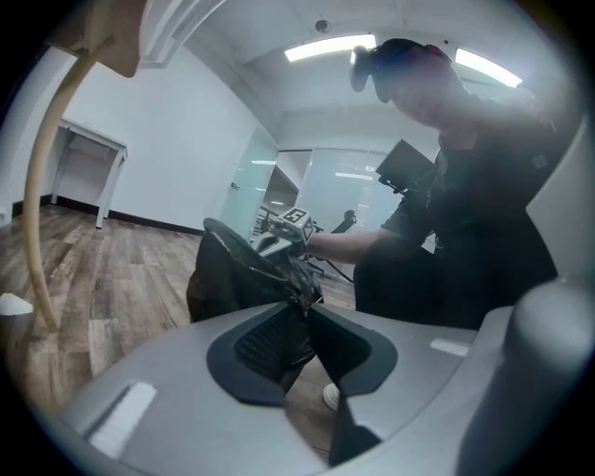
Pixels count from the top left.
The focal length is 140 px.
Query: What's the distance to the spot at pixel 242,208 from the camera position?
a: 0.89 metres
b: 1.56 metres
c: 2.74 metres
d: 4.83 metres
Result: c
Query: Could you estimate how far the spot at pixel 325,171 is from the camera?
a: 1.34 metres
b: 2.59 metres
Result: b
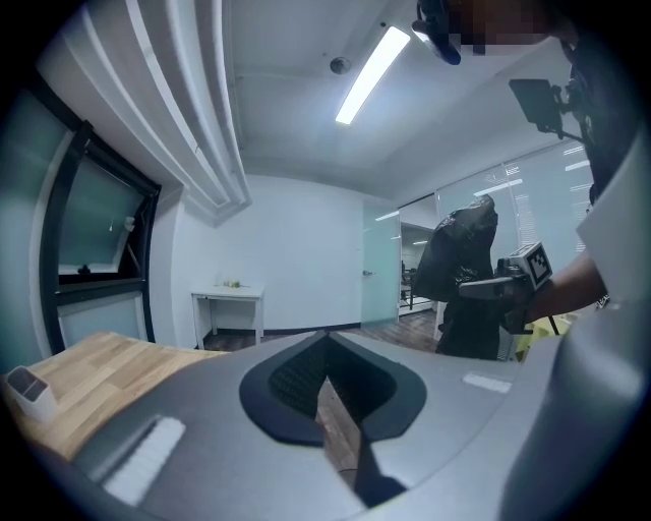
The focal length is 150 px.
Query: What's the distance to the spot at pixel 367,134 from the camera position?
a: 3.47 metres
b: 2.14 metres
Result: b
Query: Could you estimate how far the spot at pixel 308,151 is from the camera?
a: 4.11 metres
b: 6.63 metres
c: 10.71 metres
d: 2.55 metres
Result: d
